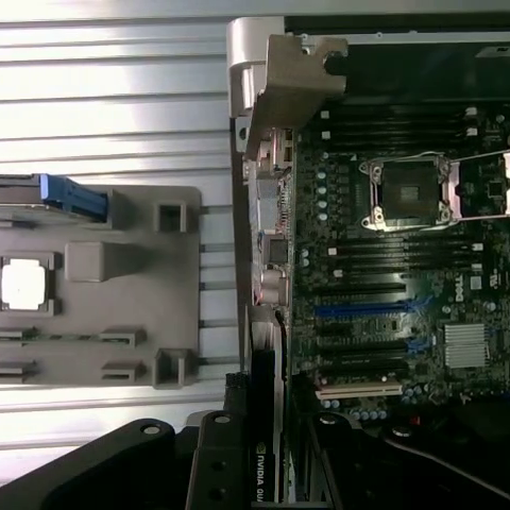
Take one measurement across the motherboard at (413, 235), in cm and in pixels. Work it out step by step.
Actual size ≈ 30.4 cm
Edges: (413, 107), (413, 406)
Apparent size = 406 - 107 = 299 px
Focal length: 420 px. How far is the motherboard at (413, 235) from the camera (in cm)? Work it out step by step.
Depth = focal length × actual size / apparent size = 420 × 30.4 / 299 = 42.7 cm
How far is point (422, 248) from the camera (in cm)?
42.9
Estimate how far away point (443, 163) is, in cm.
42.5
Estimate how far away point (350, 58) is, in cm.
30.0
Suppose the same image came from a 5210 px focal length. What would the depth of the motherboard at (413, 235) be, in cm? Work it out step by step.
Depth = focal length × actual size / apparent size = 5210 × 30.4 / 299 = 529.7 cm
